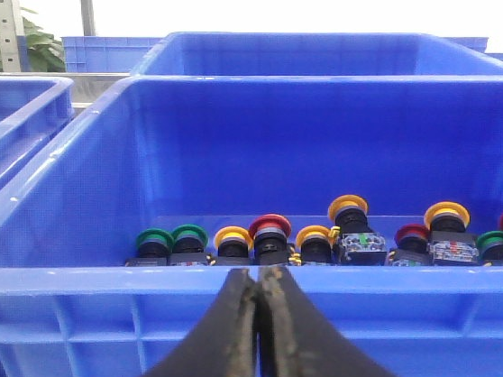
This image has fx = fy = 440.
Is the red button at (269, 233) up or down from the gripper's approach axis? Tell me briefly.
You'd move down.
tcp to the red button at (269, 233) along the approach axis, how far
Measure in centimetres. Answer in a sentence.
The axial distance from the jaws to the red button at (269, 233) is 27.7 cm.
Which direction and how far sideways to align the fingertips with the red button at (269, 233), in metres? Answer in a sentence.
Measured left/right from the fingertips, the red button at (269, 233) sits 0.018 m to the right.
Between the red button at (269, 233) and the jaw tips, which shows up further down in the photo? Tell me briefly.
In the photo, the jaw tips appear further down.
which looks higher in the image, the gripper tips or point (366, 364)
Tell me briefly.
The gripper tips are higher in the image.
